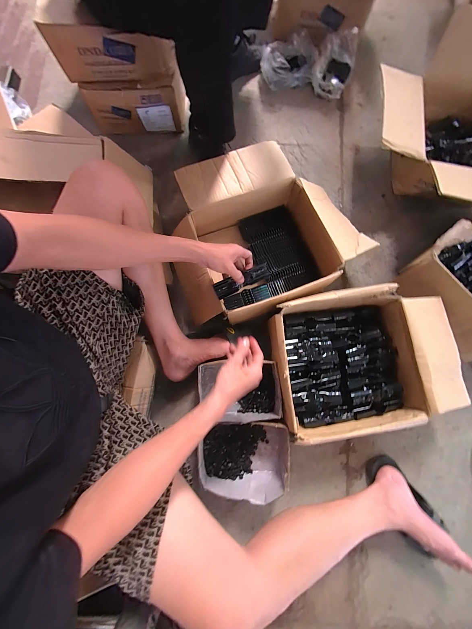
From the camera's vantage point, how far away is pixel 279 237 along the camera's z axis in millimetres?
712

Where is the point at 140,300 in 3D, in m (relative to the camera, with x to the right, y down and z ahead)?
(-0.194, -0.028, 0.488)

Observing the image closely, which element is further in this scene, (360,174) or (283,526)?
(360,174)

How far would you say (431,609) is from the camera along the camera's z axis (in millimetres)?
563

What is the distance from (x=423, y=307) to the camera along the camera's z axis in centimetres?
58.3

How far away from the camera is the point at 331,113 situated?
852 millimetres

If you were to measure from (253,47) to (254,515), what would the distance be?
1.427 metres

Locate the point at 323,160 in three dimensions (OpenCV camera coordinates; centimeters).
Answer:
(29.7, -52.0, 79.7)

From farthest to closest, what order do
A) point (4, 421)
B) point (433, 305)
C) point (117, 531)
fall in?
point (433, 305) → point (117, 531) → point (4, 421)

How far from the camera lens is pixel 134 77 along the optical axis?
683 mm

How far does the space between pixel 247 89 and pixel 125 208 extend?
0.771 m

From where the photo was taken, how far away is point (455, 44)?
69.3cm

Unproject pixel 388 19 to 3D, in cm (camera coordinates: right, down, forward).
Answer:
(59.7, -115.6, 91.7)

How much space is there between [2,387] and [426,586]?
96.2 cm

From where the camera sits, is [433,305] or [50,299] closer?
[50,299]

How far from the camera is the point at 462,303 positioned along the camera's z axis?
592 millimetres

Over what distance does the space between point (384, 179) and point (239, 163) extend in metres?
0.503

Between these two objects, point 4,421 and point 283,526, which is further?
point 283,526

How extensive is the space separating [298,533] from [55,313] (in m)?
0.604

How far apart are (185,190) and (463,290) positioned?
738 mm

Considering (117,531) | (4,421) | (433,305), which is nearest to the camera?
(4,421)

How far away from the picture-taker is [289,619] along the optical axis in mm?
564

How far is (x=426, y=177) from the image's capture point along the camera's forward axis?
681 millimetres
